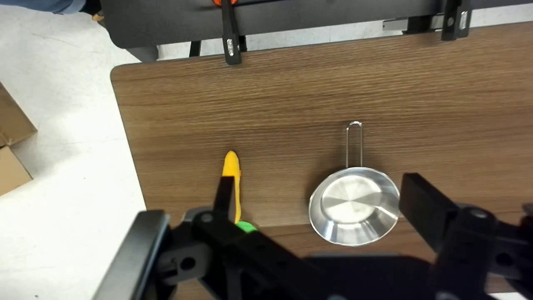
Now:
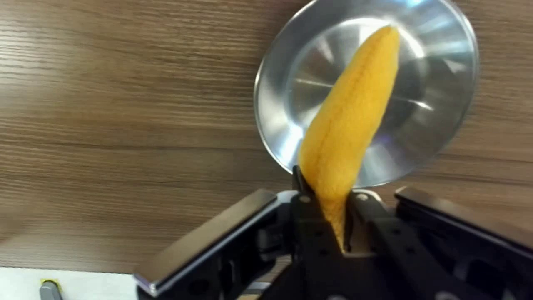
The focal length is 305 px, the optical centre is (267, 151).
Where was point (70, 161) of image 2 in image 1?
hidden
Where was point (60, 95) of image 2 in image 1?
hidden
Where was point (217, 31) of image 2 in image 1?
[292, 190]
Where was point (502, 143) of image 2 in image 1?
hidden
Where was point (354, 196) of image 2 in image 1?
on the gripper
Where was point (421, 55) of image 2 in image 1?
[379, 186]
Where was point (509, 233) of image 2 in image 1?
on the gripper
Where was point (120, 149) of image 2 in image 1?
hidden
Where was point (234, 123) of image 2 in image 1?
[303, 223]
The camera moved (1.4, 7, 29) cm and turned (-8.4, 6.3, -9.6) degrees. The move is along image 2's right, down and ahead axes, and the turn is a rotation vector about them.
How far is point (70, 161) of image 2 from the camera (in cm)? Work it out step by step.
In image 1: hidden, so can't triangulate
Depth ≈ 25.2 cm
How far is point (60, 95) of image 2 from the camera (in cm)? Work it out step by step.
In image 1: hidden, so can't triangulate
Depth ≈ 22.3 cm
